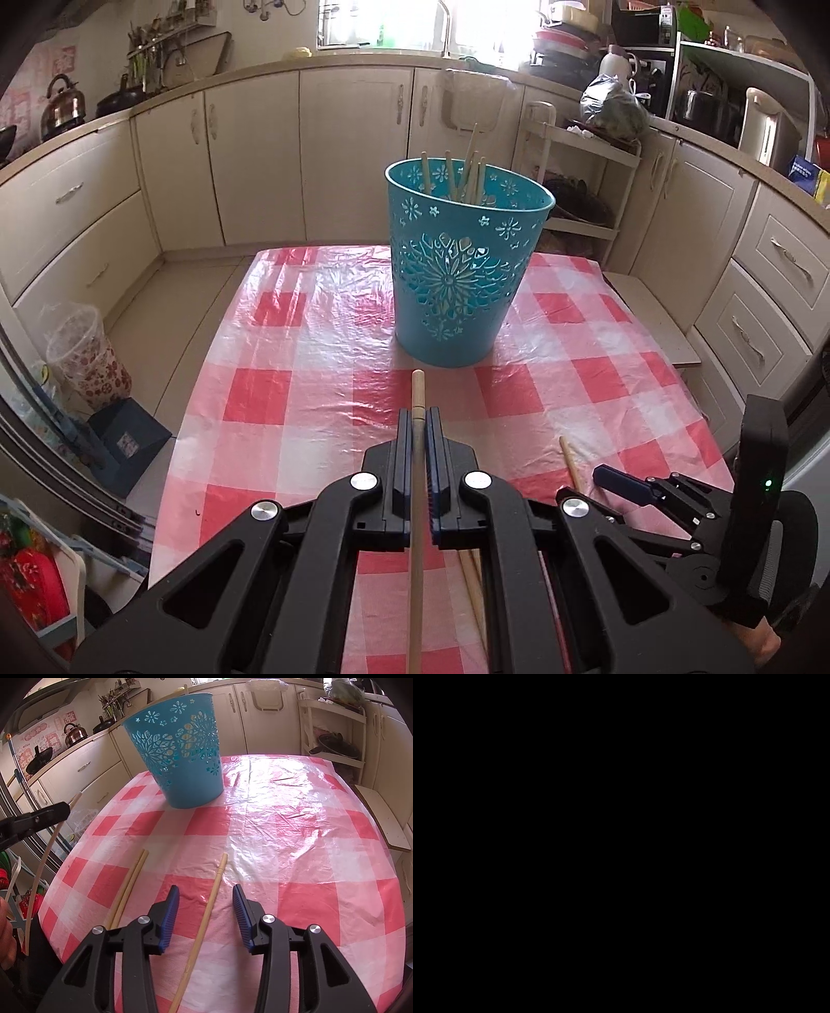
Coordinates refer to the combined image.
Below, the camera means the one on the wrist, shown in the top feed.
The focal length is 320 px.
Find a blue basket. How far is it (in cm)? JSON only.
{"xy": [456, 281], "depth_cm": 21.7}
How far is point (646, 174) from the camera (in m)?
0.712
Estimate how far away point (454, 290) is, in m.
0.224
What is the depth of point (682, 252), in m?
0.638
